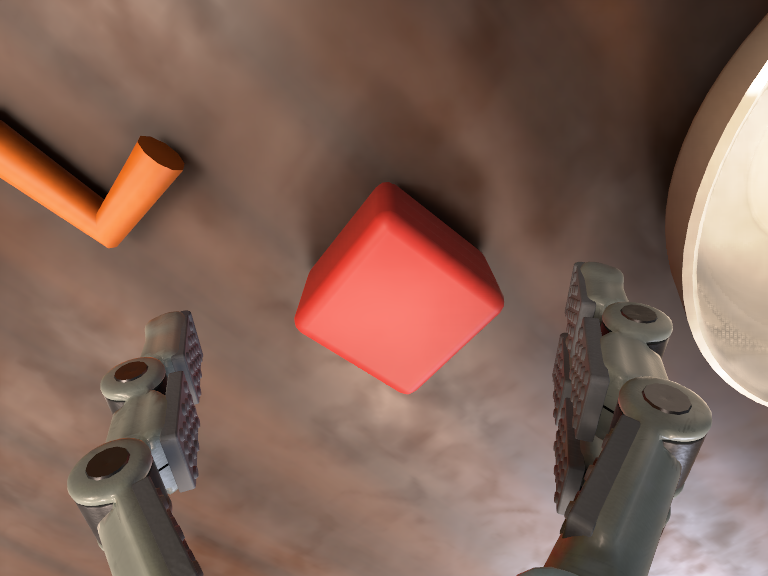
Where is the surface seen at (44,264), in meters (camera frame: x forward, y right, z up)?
(0.176, -0.135, 0.009)

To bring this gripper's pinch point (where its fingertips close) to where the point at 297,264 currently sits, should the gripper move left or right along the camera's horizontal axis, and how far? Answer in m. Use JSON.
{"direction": "left", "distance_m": 0.033}

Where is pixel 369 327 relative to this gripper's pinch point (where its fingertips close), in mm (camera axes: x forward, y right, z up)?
(-3, -3, 0)

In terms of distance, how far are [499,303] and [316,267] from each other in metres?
0.07

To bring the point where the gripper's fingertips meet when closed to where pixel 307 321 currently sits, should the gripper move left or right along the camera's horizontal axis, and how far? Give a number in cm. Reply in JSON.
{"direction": "left", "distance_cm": 2.3}

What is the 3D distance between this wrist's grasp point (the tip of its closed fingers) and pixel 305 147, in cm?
6.8

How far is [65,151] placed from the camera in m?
0.15

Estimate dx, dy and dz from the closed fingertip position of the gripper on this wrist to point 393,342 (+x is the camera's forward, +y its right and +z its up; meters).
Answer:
(0.000, 0.005, -0.005)

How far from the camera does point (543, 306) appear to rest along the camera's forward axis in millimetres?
186

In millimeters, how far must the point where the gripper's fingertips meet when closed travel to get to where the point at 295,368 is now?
72

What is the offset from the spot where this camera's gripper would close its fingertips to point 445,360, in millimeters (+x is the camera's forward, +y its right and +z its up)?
(5, 22, -12)

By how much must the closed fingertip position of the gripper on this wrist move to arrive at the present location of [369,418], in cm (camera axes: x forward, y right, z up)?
(7.1, -0.6, -5.1)

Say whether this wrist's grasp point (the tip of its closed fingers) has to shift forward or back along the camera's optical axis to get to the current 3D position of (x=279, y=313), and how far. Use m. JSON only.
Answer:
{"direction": "forward", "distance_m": 0.042}

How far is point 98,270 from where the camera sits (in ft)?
0.58

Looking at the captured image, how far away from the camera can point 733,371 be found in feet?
0.46

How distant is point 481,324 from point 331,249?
5.9cm

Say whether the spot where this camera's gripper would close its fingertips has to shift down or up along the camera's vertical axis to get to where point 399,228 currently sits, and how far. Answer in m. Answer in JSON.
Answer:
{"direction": "up", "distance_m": 0.030}

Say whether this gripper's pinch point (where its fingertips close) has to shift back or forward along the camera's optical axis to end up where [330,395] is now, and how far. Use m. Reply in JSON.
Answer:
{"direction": "forward", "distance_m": 0.064}

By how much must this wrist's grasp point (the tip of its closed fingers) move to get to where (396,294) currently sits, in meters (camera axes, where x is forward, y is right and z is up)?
(-0.009, 0.005, 0.011)

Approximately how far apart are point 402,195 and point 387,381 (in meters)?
0.06
